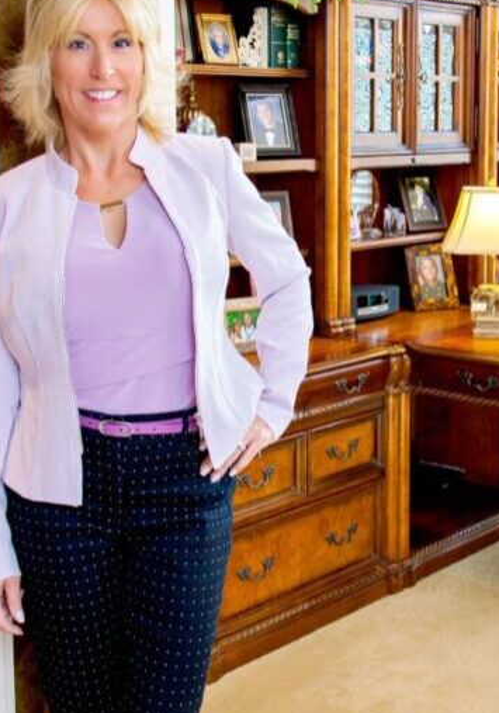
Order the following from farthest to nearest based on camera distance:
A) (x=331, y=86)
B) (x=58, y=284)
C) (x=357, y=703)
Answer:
(x=331, y=86) → (x=357, y=703) → (x=58, y=284)

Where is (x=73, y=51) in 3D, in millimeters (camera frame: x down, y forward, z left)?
(-438, 1977, 252)

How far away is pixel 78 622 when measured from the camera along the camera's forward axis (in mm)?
2013

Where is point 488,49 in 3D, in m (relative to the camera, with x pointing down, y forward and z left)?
(-1.10, 4.81, -0.86)

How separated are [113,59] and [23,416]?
54 centimetres

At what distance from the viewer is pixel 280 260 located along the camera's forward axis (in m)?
2.19

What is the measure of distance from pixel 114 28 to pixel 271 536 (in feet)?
6.83

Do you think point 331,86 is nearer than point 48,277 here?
No

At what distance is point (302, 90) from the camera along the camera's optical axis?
4.25m

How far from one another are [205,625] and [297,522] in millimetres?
1856

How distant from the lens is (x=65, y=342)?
195cm

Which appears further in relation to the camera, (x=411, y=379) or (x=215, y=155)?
(x=411, y=379)

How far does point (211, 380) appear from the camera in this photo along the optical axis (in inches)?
78.9

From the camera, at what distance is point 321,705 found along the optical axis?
137 inches

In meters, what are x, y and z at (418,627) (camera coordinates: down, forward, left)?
(0.82, 3.98, -0.51)

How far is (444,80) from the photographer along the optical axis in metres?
4.71

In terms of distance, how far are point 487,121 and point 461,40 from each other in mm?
301

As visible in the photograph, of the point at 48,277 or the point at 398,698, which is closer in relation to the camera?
the point at 48,277

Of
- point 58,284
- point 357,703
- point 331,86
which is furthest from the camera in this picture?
point 331,86

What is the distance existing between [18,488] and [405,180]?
10.1 ft

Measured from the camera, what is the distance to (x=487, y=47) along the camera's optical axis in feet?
15.8

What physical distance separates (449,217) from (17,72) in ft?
10.3

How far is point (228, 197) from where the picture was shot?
7.04 ft
